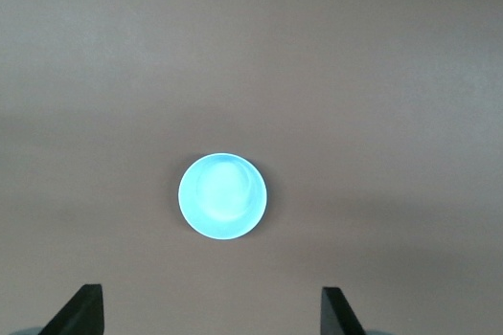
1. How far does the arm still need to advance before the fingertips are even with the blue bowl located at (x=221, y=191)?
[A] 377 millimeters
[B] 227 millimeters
[A] 377 millimeters
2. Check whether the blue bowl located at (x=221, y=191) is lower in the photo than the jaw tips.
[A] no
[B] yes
[A] no
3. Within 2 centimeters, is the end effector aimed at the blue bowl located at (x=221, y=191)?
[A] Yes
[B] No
[B] No
